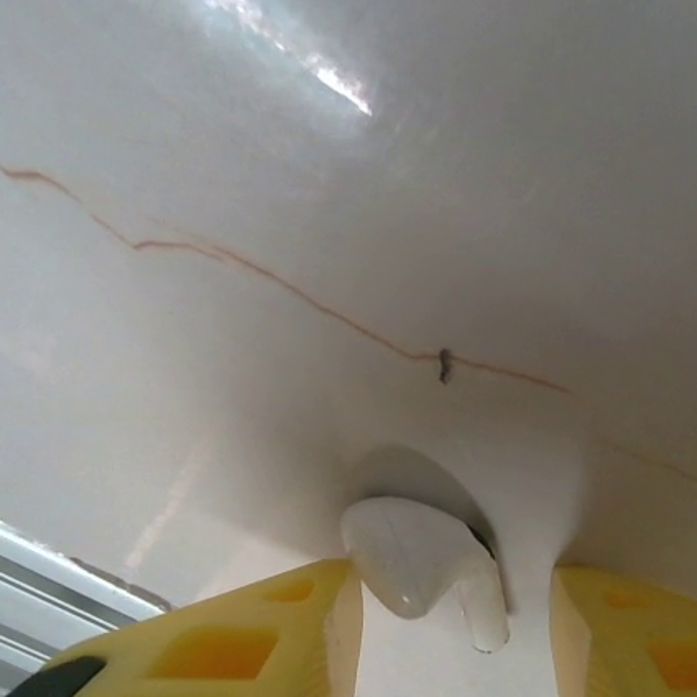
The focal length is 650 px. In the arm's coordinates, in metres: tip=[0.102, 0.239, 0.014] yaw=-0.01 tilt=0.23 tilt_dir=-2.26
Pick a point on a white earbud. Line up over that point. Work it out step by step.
White earbud: pixel (420, 577)
Where the gripper would land: (458, 591)
Error right in the image: about -0.004 m
Error up in the image: about 0.013 m
Image right, in the arm's axes = (cos(yaw), sin(yaw)) = (cos(-0.01), sin(-0.01)) = (1.000, -0.010)
Image up, in the arm's axes = (-sin(yaw), cos(yaw)) = (0.010, 1.000)
Move = error right * image right + error up * image up = -0.004 * (1.000, -0.010) + 0.013 * (0.010, 1.000) = (-0.004, 0.013) m
New position = tip + move = (0.102, 0.239) + (-0.004, 0.013) = (0.098, 0.252) m
Distance to move = sqrt((-0.004)^2 + 0.013^2) = 0.014 m
Lined up before moving (within 0.02 m)? 0.014 < 0.02, so yes
